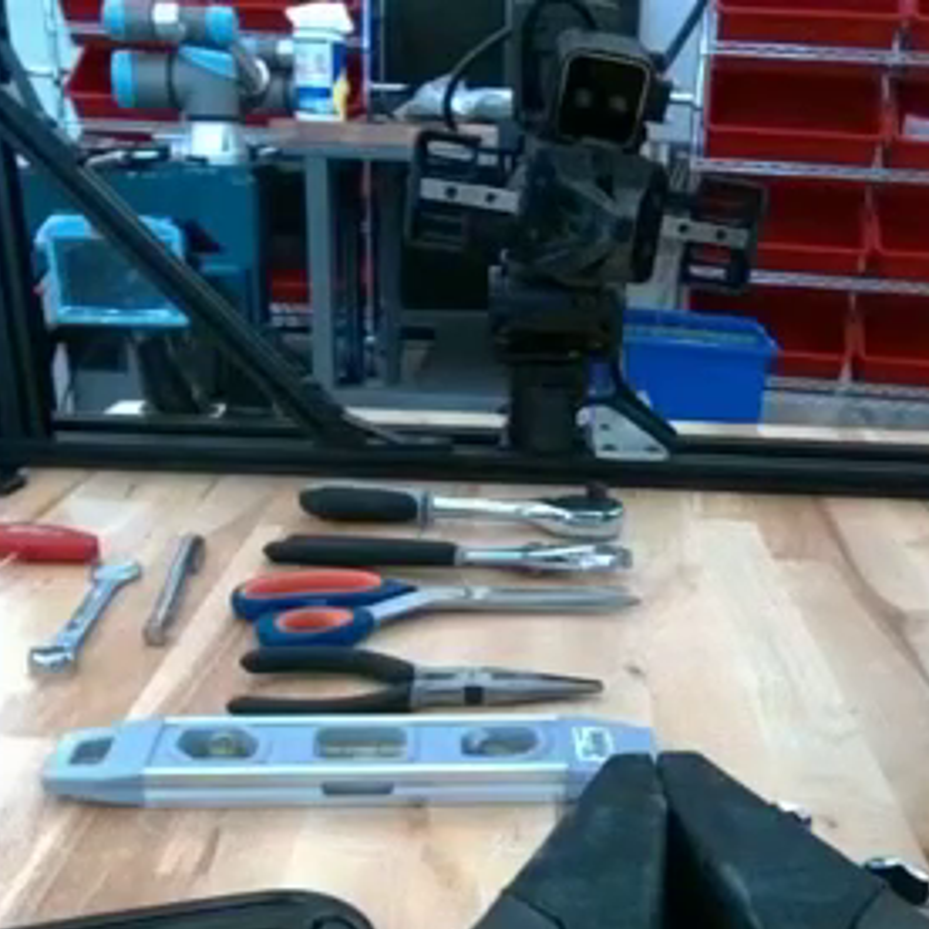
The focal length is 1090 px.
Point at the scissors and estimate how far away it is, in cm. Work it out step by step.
Location: (314, 607)
Opposite edges: (233, 607), (627, 607)
Size in pixels = 627 - 233 = 394 px
Physical size ≈ 19.8 cm
Distance from the camera = focal length × physical size / size in pixels = 1090 × 19.8 / 394 = 54.8 cm
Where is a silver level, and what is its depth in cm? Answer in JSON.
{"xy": [297, 759], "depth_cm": 40.0}
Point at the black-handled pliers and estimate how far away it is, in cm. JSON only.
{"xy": [419, 688], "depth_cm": 46.2}
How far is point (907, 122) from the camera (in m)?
3.270
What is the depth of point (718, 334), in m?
2.773
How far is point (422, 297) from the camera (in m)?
3.322
